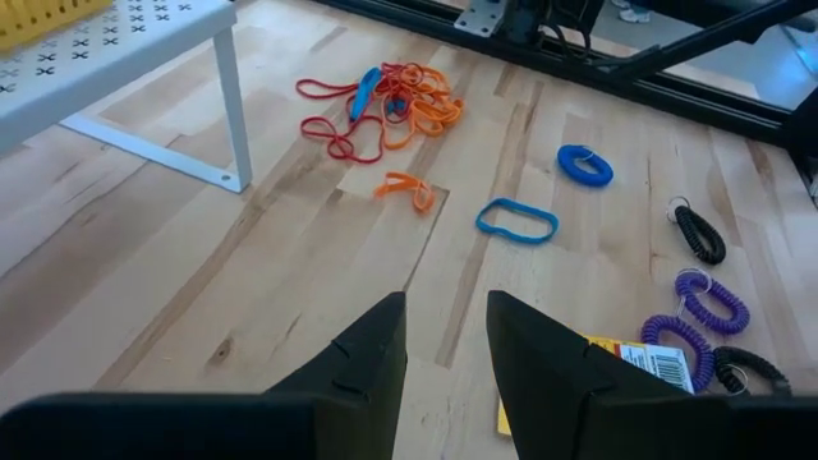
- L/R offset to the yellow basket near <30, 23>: 16.7 cm to the left.
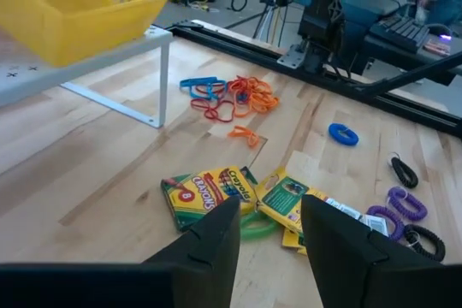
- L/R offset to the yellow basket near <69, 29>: 14.9 cm to the left.
